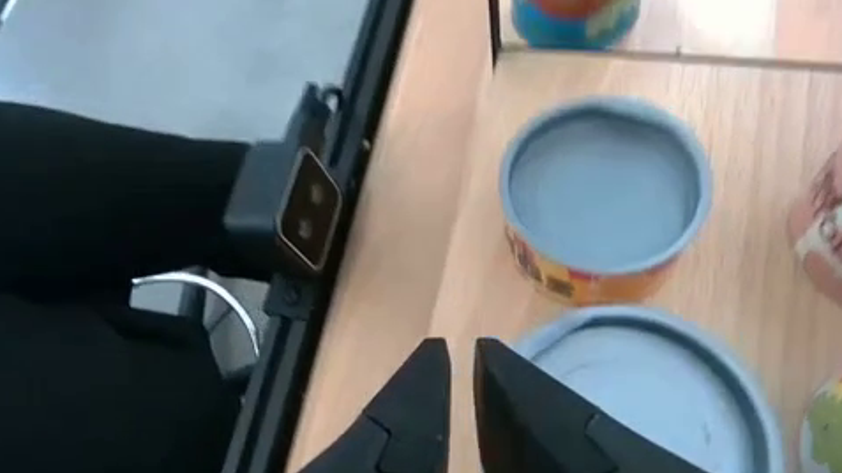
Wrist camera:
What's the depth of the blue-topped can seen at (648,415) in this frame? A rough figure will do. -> I'd estimate 13 cm.
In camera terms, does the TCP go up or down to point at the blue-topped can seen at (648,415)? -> It has to go down to point at the blue-topped can seen at (648,415).
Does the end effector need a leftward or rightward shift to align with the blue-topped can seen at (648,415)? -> Right!
